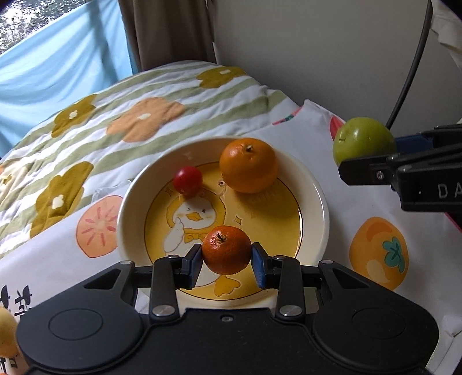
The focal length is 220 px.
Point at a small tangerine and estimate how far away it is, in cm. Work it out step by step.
Location: (226, 250)
Edges: (224, 275), (228, 225)
Size in pixels = sqrt((228 - 224)**2 + (275 - 225)**2) = 50 px
True size ~ 3.3 cm
Distance = focal length * true size / size in pixels = 220 * 3.3 / 50 = 14.5 cm
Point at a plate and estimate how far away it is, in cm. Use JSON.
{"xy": [317, 199], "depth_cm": 19.6}
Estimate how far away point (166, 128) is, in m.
0.642
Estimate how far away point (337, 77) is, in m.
0.627
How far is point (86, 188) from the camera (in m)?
0.491
